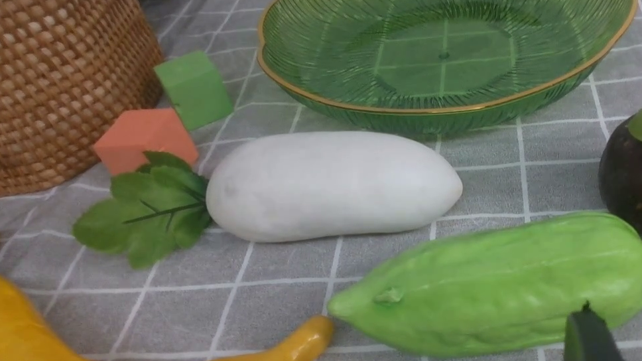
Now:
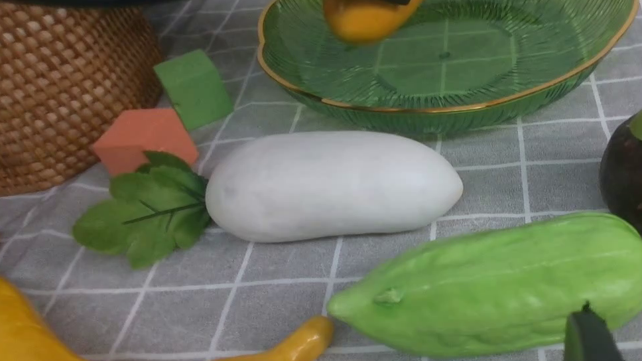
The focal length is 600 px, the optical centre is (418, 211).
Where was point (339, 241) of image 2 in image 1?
[340, 241]
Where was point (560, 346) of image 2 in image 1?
[559, 345]
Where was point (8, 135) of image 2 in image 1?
[9, 136]
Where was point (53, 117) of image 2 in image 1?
[53, 118]
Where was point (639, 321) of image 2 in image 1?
[638, 320]
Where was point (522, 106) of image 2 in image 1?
[521, 106]
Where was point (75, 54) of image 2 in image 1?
[76, 54]
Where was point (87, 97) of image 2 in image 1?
[88, 98]
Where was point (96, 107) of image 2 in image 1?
[97, 108]
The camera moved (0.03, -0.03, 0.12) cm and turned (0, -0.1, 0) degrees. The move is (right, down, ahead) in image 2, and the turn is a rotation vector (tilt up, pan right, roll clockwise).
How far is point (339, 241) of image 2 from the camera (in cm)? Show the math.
In image 1: (340, 241)
Lens distortion: small
With the camera's turn undone = (340, 241) rotated by (0, 0.1, 0) degrees = (341, 241)
Shift in x = 341 − 339 = 2 px, too small to triangulate
Estimated depth ≈ 31.2 cm
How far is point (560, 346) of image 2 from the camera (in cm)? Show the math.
In image 1: (559, 345)
Lens distortion: small
With the camera's turn undone = (559, 345) rotated by (0, 0.1, 0) degrees = (560, 345)
Shift in y = 345 − 346 = -1 px, too small to triangulate
Estimated depth ≈ 24.8 cm
